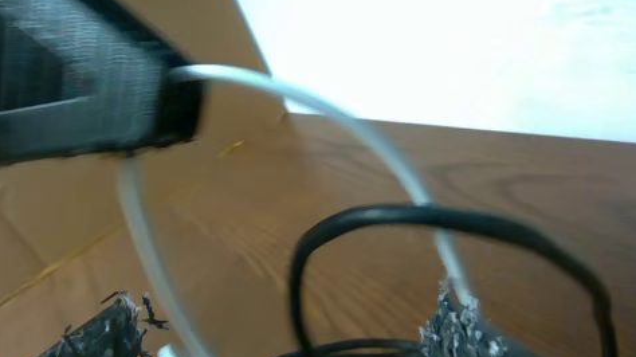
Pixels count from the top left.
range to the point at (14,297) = 76 centimeters
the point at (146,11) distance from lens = 81 centimeters
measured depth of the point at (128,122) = 8 centimeters
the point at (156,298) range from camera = 57 centimeters
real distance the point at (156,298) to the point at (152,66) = 56 centimeters
